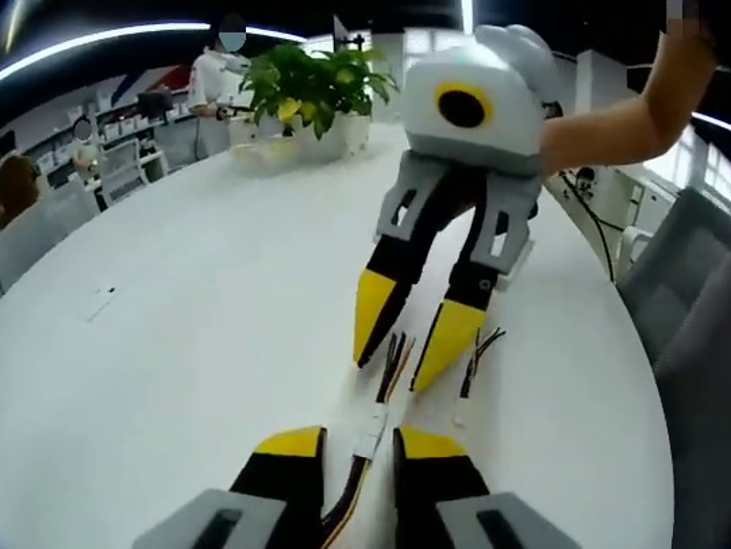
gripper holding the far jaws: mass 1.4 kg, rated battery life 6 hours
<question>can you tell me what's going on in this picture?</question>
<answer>a fisheye view shows two grippers with yellow-tipped jaws around some thin wires on a big white table, with a potted plant, chairs and people in an office-like room behind.</answer>
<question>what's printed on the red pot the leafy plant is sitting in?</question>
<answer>the plant's pot is white, not red.</answer>
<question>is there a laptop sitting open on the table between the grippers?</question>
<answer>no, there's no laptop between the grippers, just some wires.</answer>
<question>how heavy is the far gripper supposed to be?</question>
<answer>it's listed at 1.4 kg.</answer>
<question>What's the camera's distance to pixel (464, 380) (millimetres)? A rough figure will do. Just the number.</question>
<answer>168</answer>
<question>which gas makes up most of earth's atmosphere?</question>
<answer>nitrogen</answer>
